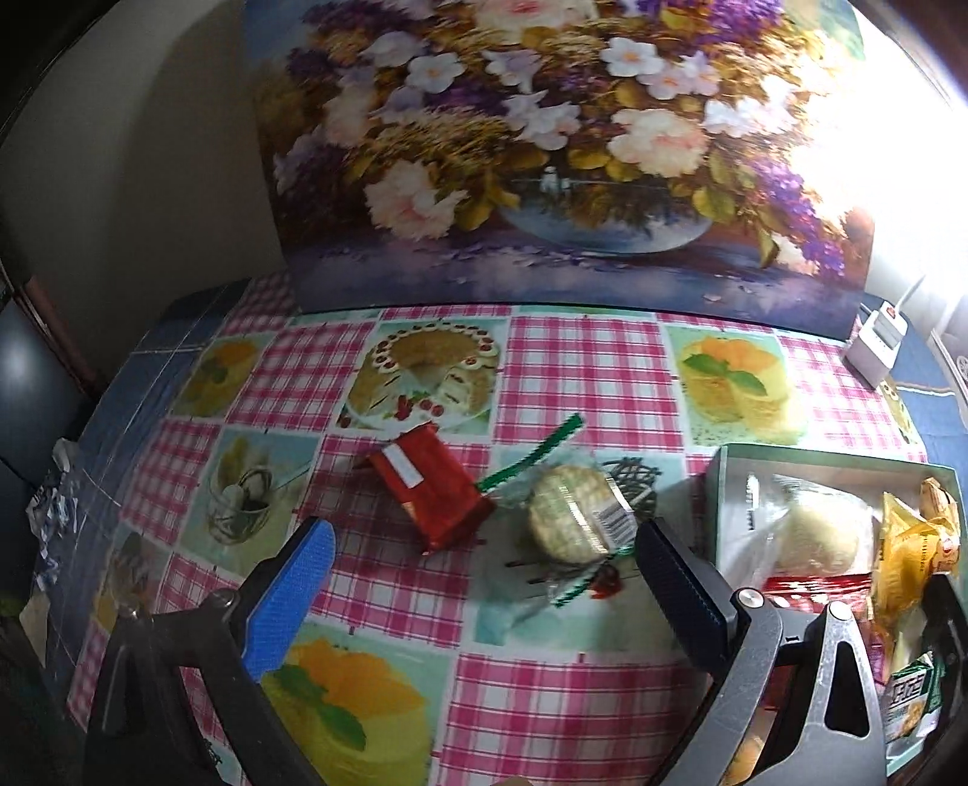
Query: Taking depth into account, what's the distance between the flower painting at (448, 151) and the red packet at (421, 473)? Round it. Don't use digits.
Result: twenty-four centimetres
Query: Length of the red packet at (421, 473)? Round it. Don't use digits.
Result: seven centimetres
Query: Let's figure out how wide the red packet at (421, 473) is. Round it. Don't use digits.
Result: four centimetres
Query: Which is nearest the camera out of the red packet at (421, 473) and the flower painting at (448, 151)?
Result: the red packet
